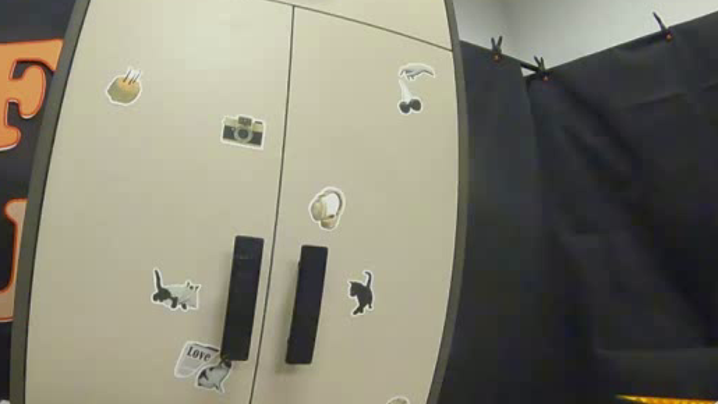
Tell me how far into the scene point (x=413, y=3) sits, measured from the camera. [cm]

About 61.4 cm

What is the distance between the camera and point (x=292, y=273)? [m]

About 0.486 m

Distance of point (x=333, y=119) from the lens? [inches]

About 20.8 in

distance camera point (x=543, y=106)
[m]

About 1.312 m

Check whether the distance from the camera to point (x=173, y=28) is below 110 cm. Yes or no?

Yes

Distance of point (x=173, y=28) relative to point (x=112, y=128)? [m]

About 0.161 m

